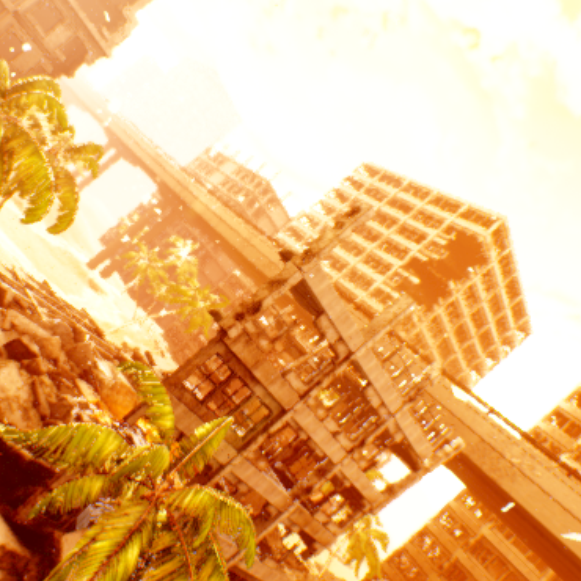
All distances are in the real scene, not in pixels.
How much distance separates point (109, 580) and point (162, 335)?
69.2m

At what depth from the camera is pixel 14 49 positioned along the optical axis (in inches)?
1358

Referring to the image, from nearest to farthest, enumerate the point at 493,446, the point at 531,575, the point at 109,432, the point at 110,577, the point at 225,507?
the point at 110,577 < the point at 109,432 < the point at 225,507 < the point at 493,446 < the point at 531,575

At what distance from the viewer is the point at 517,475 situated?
3310cm

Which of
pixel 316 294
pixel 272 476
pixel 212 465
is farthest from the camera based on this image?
pixel 272 476

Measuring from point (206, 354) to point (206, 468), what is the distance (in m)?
5.28

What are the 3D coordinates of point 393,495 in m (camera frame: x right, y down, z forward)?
(4.86, 10.19, 27.31)

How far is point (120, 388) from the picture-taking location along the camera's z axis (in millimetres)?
31121

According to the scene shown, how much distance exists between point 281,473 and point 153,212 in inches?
2316

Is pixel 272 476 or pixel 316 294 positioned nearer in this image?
pixel 316 294

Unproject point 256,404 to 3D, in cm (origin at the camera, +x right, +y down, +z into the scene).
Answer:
(-450, 1352, 6166)

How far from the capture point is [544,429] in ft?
184

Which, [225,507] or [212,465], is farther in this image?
[212,465]

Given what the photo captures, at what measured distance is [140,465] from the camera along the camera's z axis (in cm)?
889

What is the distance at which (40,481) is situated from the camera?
57.3 feet

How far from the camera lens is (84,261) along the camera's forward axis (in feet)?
243

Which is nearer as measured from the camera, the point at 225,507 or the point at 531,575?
the point at 225,507

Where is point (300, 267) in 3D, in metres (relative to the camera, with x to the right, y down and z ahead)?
(0.21, -0.75, 15.78)

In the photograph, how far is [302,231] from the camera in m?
77.3

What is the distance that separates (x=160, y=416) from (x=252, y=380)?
704cm

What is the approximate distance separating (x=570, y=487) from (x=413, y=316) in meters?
33.3

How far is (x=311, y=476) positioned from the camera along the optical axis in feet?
73.8

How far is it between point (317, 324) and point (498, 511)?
3149cm
